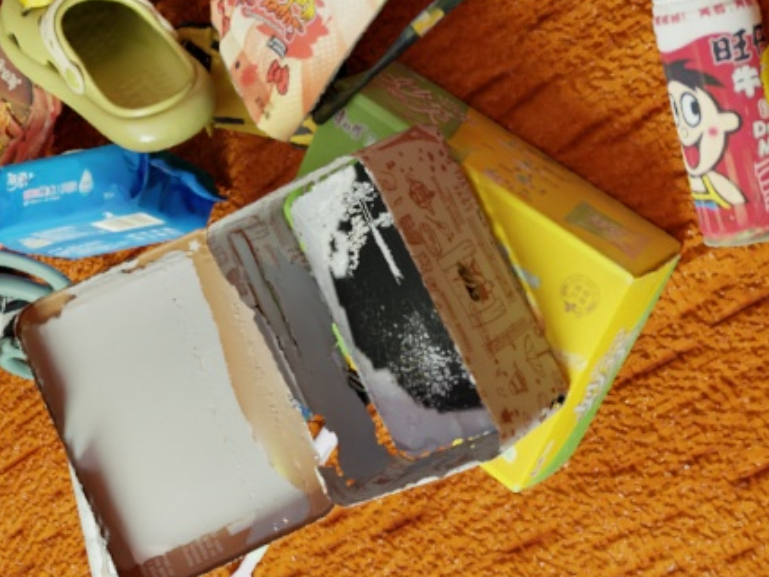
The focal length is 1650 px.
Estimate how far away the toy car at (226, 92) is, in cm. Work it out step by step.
Endpoints: (176, 29), (309, 144)
Physical size ≈ 11.0 cm
Apparent size = √((309 − 176)² + (144 − 29)²) = 176 px
Depth = focal length × physical size / apparent size = 1650 × 11.0 / 176 = 103.1 cm
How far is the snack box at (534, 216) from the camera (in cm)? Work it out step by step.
Endpoints: (301, 164), (621, 368)
Physical size ≈ 21.9 cm
Apparent size = √((621 − 301)² + (368 − 164)²) = 379 px
Depth = focal length × physical size / apparent size = 1650 × 21.9 / 379 = 95.3 cm
